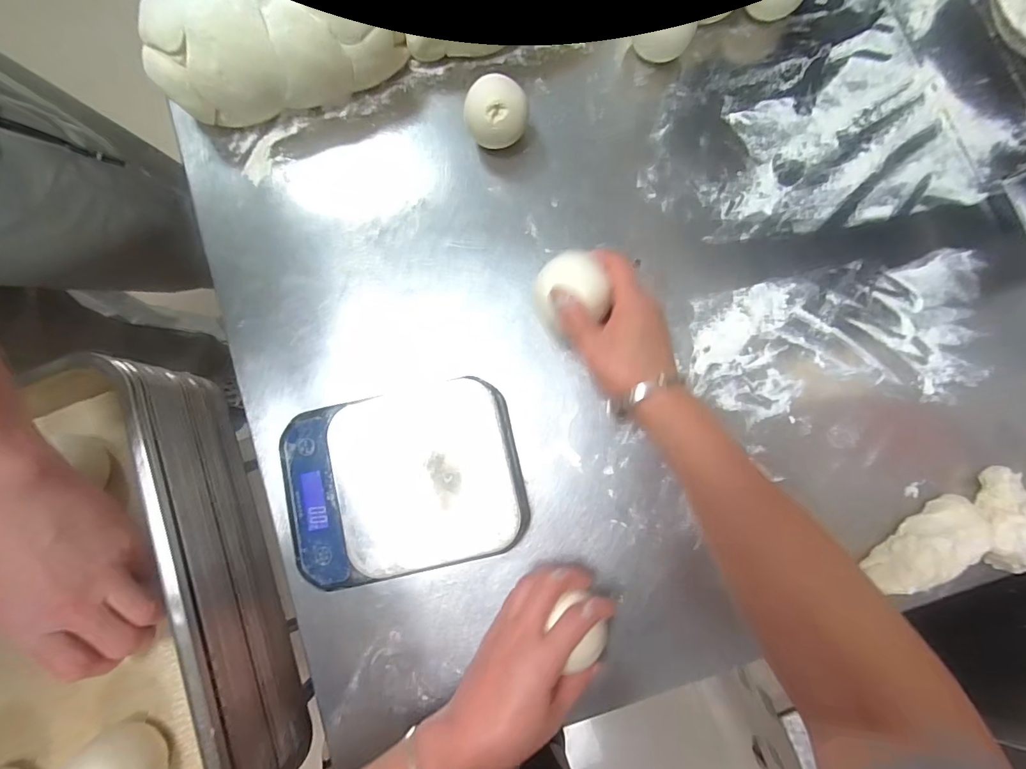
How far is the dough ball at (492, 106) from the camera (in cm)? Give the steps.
Endpoints: (495, 73), (495, 150)
Actual size ≈ 7.3 cm
Size in pixels = 150 − 73 = 77 px
Focal length ≈ 470 px
Depth = focal length × actual size / size in pixels = 470 × 7.3 / 77 = 44.6 cm
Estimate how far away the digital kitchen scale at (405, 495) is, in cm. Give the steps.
Endpoints: (287, 508), (518, 456)
Actual size ≈ 21.0 cm
Size in pixels = √((518 − 287)² + (508 − 456)²) = 237 px
Depth = focal length × actual size / size in pixels = 470 × 21.0 / 237 = 41.6 cm
